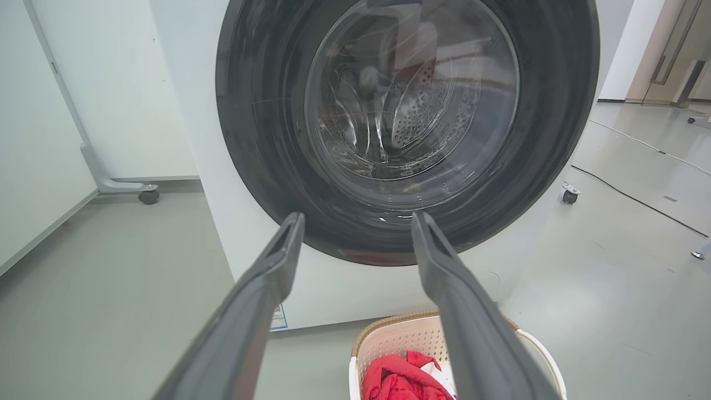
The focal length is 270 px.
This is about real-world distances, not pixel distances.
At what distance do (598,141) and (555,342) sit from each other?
1.895 m

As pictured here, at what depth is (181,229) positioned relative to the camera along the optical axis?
35.42 inches

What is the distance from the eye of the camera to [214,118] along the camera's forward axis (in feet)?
1.072

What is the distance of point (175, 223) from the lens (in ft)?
3.034

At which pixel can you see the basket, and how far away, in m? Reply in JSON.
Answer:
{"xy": [400, 339], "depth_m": 0.486}

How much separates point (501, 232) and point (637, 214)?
111.4 centimetres

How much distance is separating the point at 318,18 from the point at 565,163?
40.8 cm

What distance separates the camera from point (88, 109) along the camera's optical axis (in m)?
0.959

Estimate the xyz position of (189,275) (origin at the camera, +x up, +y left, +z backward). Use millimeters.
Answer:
(-173, 460, -733)

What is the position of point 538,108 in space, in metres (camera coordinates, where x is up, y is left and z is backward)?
(0.144, -0.249, -0.365)

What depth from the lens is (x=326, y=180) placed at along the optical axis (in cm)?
40.3

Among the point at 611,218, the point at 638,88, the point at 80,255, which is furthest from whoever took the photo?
the point at 638,88

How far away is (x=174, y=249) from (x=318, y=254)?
61.1 cm

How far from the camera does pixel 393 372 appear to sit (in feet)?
1.366

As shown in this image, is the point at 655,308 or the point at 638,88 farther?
the point at 638,88

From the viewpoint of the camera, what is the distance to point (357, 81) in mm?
368

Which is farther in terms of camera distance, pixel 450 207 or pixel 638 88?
pixel 638 88

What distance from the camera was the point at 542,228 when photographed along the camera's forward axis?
50.8cm
